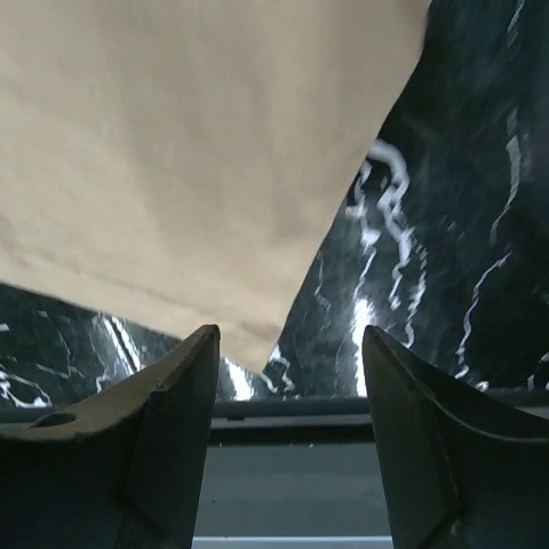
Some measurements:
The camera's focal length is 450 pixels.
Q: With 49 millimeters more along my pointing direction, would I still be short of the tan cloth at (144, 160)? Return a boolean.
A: true
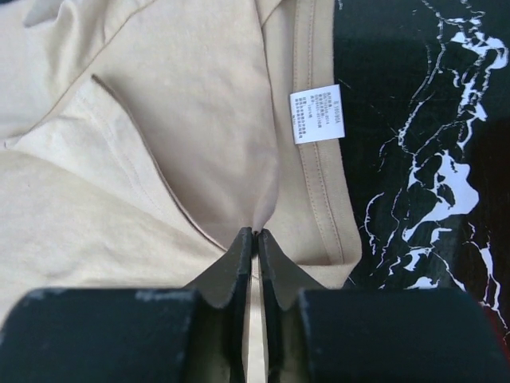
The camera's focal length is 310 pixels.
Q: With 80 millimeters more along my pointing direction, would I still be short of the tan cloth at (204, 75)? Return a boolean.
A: true
